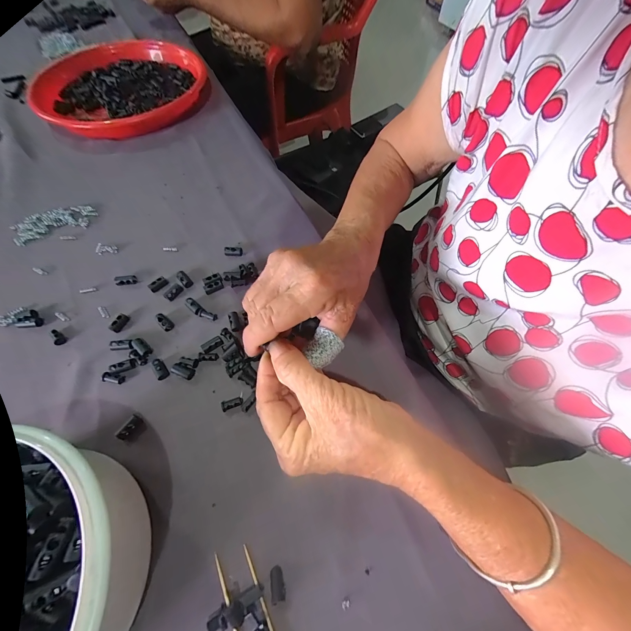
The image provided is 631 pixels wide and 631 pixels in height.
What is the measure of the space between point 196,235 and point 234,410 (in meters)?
0.200

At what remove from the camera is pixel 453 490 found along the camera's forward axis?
0.501 ft

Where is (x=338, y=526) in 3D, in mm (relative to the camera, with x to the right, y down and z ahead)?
(17, 150, 199)

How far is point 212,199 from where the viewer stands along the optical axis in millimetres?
347

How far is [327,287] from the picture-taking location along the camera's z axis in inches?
7.10

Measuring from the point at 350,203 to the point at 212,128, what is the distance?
28.1cm

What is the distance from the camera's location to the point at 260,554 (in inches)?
7.51

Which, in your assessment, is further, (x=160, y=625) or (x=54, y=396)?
(x=54, y=396)

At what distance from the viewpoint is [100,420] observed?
0.752 ft

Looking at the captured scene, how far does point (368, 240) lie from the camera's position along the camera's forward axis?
23.5 centimetres

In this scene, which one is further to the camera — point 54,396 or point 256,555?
point 54,396

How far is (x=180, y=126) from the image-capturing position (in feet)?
1.358

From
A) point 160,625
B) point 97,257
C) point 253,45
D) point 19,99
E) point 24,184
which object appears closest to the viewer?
point 160,625

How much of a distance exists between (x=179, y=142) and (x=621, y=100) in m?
0.454

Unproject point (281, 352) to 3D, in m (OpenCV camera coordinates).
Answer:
(-0.023, 0.025, 0.190)

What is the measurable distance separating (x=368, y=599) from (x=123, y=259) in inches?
14.30

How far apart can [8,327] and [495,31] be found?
18.00 inches

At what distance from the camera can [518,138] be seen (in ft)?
0.626

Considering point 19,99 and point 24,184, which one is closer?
point 24,184

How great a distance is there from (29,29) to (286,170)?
1.970 feet

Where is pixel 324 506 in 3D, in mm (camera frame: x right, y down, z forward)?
(7, 141, 207)

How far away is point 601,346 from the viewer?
0.188 metres

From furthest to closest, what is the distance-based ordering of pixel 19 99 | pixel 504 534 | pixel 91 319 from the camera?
pixel 19 99
pixel 91 319
pixel 504 534
